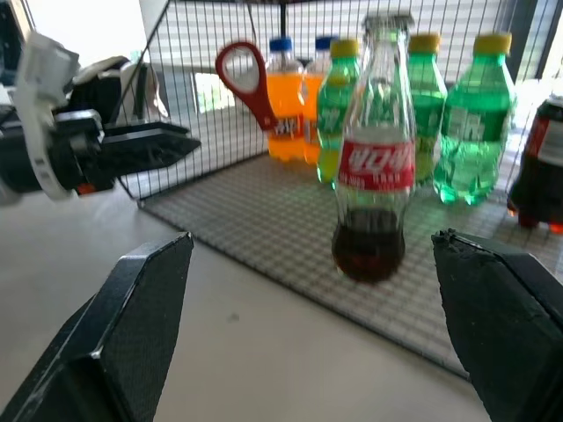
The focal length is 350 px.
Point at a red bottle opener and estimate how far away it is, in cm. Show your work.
Pixel: (249, 87)
Opposite edges: (229, 44), (271, 128)
Size in the image = sqrt((271 - 229)^2 + (128 - 44)^2) = 94 px
Physical size ≈ 9.5 cm
Distance from the camera = focal length * physical size / size in the image = 350 * 9.5 / 94 = 35.4 cm
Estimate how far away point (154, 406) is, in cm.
7.2
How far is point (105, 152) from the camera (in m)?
0.27
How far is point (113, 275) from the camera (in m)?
0.07
